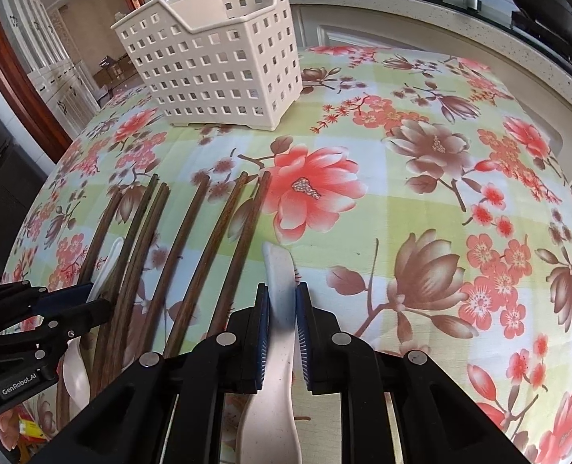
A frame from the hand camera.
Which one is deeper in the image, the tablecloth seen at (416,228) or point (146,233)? It's point (146,233).
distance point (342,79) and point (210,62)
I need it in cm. They're about 16.0 centimetres apart.
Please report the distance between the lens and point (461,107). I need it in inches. Somewhere near 7.8 inches.
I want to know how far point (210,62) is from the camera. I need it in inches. 6.2 inches.
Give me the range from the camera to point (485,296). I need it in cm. Roughly 10.9 centimetres from the viewpoint.
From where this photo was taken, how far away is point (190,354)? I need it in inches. It's about 2.6 inches away.
